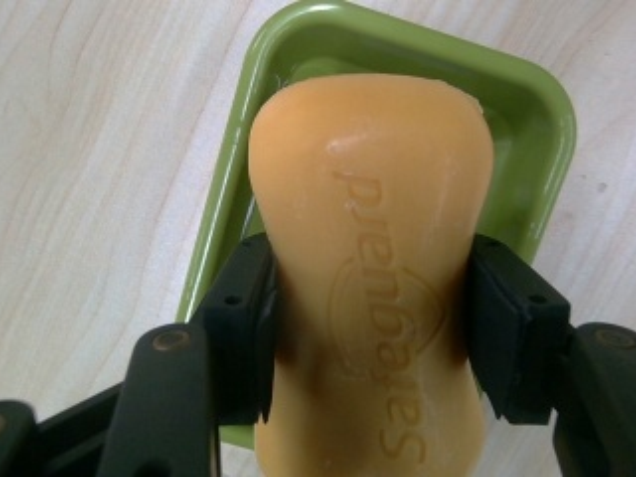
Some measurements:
At what distance from the camera does the surface at (396,394) appear (cm)? Leave out the unit.
8.2
Measure the surface at (607,291) to the surface at (392,239), straight line. Give it in cm. Leave out the unit.
12.4
Find the distance between the surface at (396,394) and the surface at (140,275). Give it in cm. Leave out the unit.
11.4
What depth does the camera see the surface at (104,307) at (cm)? Leave out the unit.
16.3
Do you think the surface at (607,291) or the surface at (392,239) is closer to the camera?
surface at (392,239)
Give the 3D distance separating the surface at (609,132) and the surface at (106,197). Give it in cm. Leave out the unit.
18.0
How much distance separates the camera from the surface at (609,132) (cm)? Leave out the unit.
14.9
depth of the surface at (106,197)
Give it in cm. Leave out the unit.
15.7
